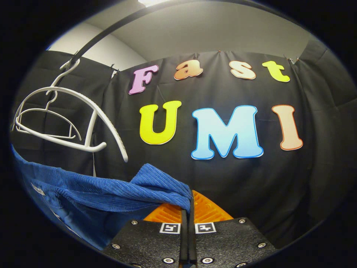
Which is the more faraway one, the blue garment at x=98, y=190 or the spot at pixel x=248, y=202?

The spot at pixel x=248, y=202.

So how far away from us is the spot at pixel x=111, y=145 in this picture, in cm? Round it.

Roughly 83 centimetres.

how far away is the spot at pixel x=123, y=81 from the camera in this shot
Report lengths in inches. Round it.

Roughly 40 inches.

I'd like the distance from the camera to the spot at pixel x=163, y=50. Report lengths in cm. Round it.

Roughly 193 centimetres.

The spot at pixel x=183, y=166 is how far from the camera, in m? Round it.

Roughly 0.61 metres.

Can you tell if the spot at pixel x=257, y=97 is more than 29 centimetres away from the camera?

Yes.

